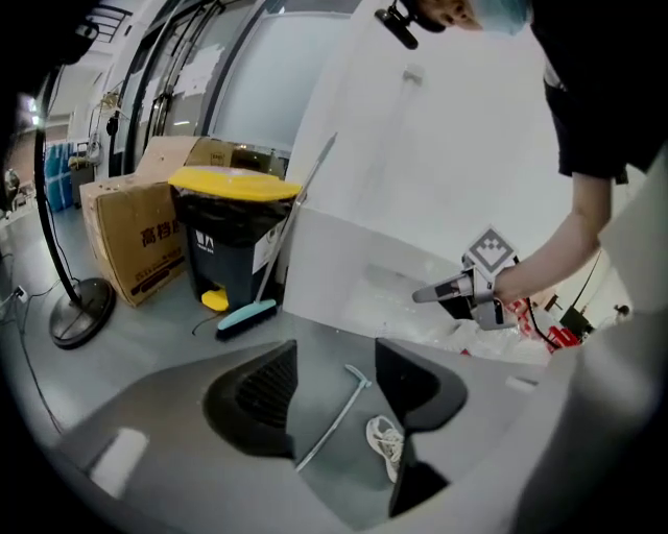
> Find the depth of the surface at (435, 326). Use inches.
Roughly 26.4 inches from the viewpoint.
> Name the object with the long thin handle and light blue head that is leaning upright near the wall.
A broom
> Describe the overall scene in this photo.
A fisheye view shows an indoor room with a grey floor and white walls, with a bin, a cardboard box and a broom standing by the wall. On the right, a person in dark clothing and a face mask leans over with a handheld gripper device. Two black gripper fingers are in the foreground.
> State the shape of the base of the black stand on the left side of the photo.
Round, like a disc
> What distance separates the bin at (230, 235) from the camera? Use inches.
About 15.2 inches from the camera.
